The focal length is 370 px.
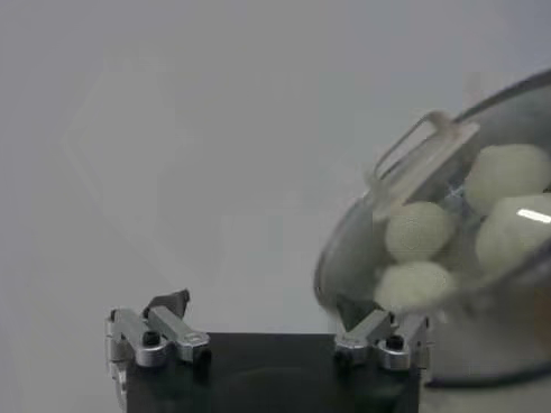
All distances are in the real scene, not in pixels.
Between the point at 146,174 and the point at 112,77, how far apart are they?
178mm

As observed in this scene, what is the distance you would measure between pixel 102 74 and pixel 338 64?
1.382 ft

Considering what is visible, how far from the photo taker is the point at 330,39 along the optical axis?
68.3 centimetres

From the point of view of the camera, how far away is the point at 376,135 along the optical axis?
71.1cm

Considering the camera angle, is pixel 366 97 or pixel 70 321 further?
pixel 366 97

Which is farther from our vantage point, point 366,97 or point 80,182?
point 366,97

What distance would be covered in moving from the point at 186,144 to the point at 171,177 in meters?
0.066

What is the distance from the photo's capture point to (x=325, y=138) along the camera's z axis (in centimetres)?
69.9

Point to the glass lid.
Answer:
(516, 157)

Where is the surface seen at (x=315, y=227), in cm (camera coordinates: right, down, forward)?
(7.3, 3.9, 69.5)

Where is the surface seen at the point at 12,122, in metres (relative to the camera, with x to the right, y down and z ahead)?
(-0.446, -0.142, 0.593)

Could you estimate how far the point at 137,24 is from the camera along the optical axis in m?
0.636

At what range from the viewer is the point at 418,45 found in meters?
0.706

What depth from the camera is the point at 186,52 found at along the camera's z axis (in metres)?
0.653

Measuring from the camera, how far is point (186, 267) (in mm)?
647

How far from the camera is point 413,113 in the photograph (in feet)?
2.343

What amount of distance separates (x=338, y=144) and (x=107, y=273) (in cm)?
48.0
